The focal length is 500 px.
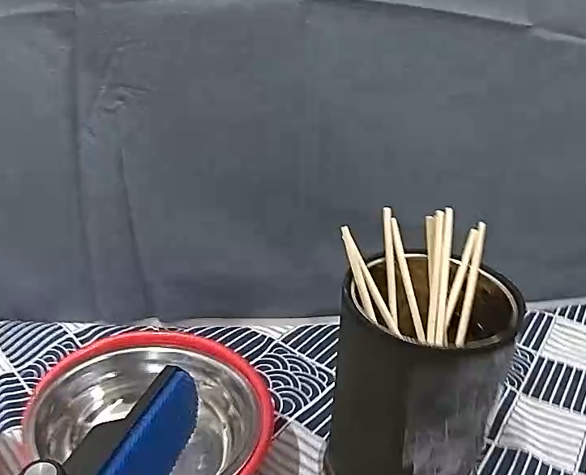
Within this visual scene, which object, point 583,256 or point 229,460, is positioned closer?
point 229,460

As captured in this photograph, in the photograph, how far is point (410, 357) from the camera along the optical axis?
0.235 m

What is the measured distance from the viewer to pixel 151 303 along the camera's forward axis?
48.6 centimetres

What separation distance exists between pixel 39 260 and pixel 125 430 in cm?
42.7

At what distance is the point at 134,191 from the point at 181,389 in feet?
1.150

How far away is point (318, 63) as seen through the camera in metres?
0.394

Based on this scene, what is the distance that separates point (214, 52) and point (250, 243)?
178 mm

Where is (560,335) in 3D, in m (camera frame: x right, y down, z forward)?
(0.293, 0.112, 0.489)

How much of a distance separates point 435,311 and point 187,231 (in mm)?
247

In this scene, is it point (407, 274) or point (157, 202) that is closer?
point (407, 274)

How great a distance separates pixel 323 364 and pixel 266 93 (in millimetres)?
248

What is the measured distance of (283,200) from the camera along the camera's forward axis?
0.449m

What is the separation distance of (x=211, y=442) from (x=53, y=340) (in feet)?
0.721

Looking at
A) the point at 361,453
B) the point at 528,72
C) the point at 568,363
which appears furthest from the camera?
the point at 568,363

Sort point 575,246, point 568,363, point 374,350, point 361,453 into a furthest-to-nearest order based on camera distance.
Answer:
point 575,246, point 568,363, point 361,453, point 374,350

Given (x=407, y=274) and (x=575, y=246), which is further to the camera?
(x=575, y=246)

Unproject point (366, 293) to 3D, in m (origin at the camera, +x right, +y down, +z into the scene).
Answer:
(0.042, 0.032, 0.286)

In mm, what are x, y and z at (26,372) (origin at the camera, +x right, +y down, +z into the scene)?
(-262, 126, 419)

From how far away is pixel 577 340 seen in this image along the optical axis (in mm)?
480

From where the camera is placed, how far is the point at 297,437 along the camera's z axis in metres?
0.375

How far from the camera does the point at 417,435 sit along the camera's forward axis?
25.3 cm

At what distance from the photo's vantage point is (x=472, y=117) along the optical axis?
1.395 ft

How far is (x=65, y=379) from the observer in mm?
343
